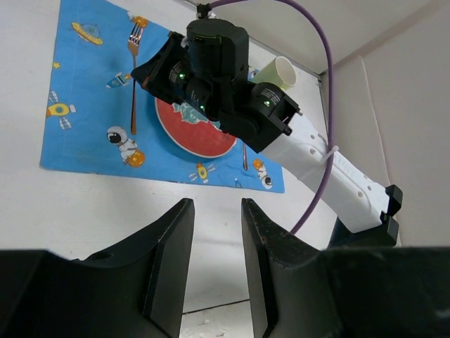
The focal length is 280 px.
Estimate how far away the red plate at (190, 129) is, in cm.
59.4
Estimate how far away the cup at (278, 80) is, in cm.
70.9
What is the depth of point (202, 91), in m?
0.36
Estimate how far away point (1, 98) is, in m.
0.40
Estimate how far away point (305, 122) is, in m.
0.36
